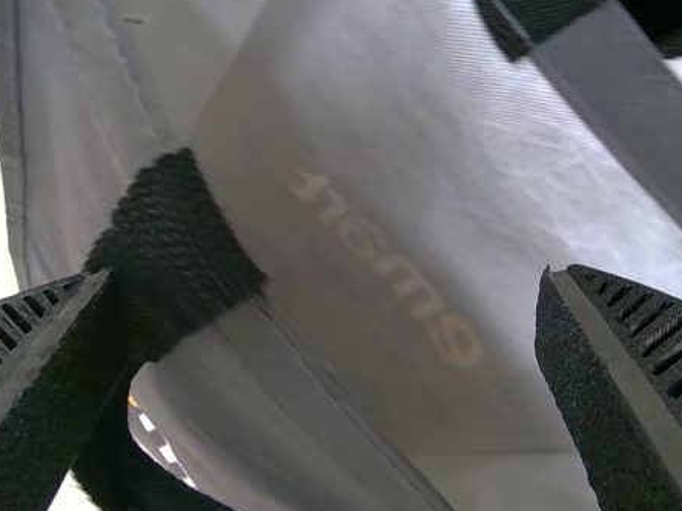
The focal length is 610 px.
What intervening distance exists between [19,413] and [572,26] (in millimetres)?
190

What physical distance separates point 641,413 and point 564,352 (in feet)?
0.086

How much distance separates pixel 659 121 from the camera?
0.644 ft

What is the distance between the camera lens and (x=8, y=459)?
78 mm

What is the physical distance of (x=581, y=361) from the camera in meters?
0.092

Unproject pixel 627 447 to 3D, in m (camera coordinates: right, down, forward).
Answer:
(0.037, 0.025, 0.075)

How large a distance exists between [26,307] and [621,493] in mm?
93

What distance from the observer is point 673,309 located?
0.092 metres

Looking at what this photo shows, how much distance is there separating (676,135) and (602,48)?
3.9 cm

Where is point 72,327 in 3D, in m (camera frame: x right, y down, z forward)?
(-0.042, 0.011, 0.096)

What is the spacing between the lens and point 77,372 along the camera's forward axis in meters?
0.098

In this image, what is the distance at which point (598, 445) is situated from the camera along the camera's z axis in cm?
8.6

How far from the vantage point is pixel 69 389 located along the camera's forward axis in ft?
0.310

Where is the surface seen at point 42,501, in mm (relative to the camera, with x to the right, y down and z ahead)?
(-42, 34, 87)

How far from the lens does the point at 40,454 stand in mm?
86

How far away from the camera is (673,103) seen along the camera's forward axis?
7.52 inches
